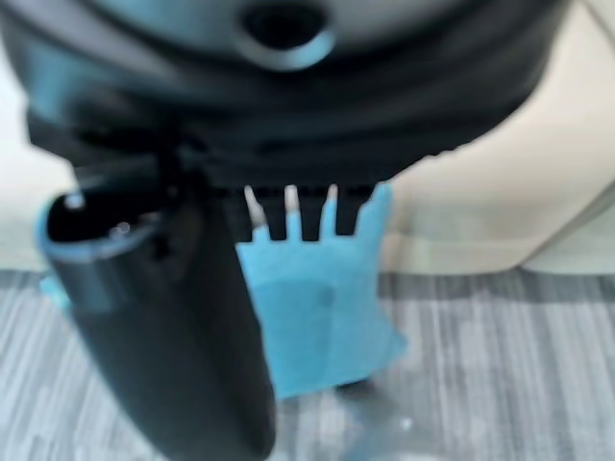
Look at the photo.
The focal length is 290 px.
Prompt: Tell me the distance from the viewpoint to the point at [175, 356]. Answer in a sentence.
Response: The depth is 0.072 m.

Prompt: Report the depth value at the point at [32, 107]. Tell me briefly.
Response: 0.057 m, roughly.

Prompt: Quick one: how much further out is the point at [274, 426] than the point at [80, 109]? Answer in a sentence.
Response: I'd say 0.061 m.

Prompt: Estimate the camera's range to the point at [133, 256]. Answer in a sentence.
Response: The point at [133, 256] sits about 0.059 m away.

